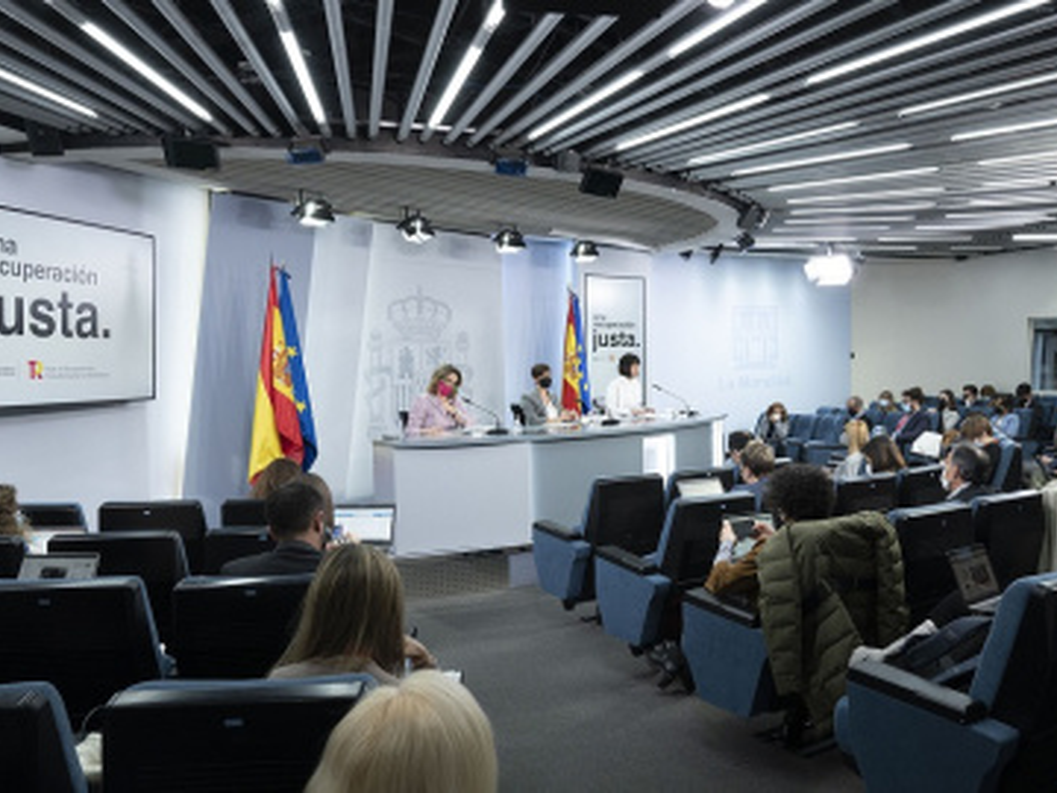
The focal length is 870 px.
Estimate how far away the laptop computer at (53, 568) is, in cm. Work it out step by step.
Endpoints: (20, 566), (98, 566)
True span: about 27.5 cm
Span in the image = 98 - 20 = 78 px
Depth = focal length * true span / span in the image = 870 * 27.5 / 78 = 306.7 cm
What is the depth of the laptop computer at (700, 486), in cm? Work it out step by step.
Endpoints: (676, 488), (723, 485)
True span: about 27.4 cm
Span in the image = sqrt((723 - 676)^2 + (488 - 485)^2) = 47 px
Depth = focal length * true span / span in the image = 870 * 27.4 / 47 = 507.2 cm
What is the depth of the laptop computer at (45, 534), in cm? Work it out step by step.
Endpoints: (24, 533), (86, 531)
True span: about 26.4 cm
Span in the image = sqrt((86 - 24)^2 + (533 - 531)^2) = 62 px
Depth = focal length * true span / span in the image = 870 * 26.4 / 62 = 370.5 cm
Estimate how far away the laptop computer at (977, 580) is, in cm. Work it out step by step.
Endpoints: (964, 546), (983, 602)
True span: about 23.3 cm
Span in the image = sqrt((983 - 964)^2 + (602 - 546)^2) = 59 px
Depth = focal length * true span / span in the image = 870 * 23.3 / 59 = 343.6 cm
